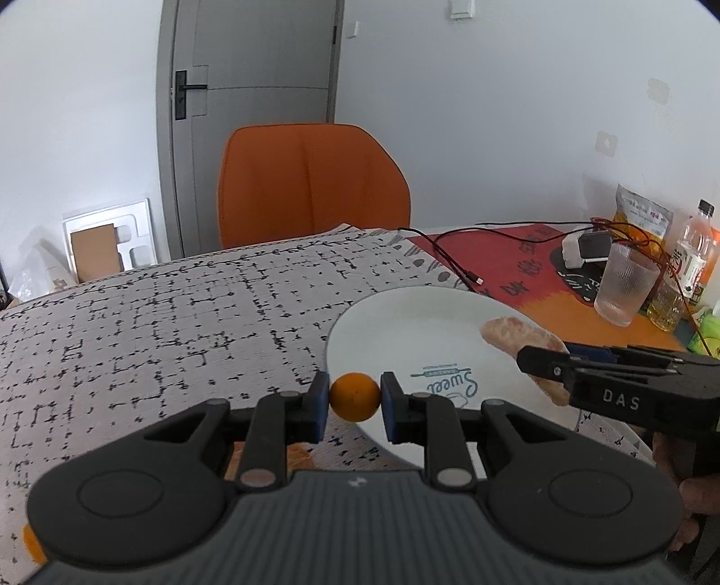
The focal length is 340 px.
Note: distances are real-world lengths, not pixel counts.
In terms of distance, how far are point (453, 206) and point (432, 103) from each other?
384 millimetres

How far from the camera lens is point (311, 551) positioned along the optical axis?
0.133 feet

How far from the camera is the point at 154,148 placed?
3.999 feet

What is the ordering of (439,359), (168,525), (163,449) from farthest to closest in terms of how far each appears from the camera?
1. (439,359)
2. (163,449)
3. (168,525)

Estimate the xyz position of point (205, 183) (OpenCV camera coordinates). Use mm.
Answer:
(-734, -565, 1432)

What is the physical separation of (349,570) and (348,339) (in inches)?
8.92

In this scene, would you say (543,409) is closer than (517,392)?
Yes

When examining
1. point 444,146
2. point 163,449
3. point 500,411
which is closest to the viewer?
point 163,449

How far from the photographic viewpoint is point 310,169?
74.1cm

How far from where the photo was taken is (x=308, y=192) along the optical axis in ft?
2.467

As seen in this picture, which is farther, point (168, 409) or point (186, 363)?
point (186, 363)

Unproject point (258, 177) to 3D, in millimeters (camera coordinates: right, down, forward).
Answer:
(-202, -251, 632)

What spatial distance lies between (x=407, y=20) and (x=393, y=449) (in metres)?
1.407

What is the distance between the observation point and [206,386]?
0.240 metres

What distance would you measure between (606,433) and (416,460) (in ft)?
0.646

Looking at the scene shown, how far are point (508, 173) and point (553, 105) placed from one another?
252 mm

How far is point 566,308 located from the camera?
411 millimetres

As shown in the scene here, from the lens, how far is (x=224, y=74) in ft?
3.910

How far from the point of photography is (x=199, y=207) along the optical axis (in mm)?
1473

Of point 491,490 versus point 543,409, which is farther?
point 543,409

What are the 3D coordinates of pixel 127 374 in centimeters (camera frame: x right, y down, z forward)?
(-19.8, 6.4, 23.4)

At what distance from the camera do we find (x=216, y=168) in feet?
4.666

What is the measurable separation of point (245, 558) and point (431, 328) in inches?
11.42
